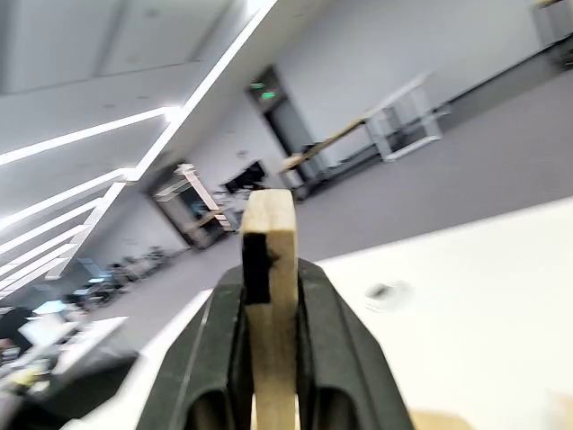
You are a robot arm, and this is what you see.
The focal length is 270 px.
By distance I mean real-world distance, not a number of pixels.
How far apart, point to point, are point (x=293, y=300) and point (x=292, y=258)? 0.4 inches
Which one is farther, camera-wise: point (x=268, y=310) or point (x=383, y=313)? point (x=383, y=313)
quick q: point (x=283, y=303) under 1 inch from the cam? no
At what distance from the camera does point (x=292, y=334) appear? 2.8 inches
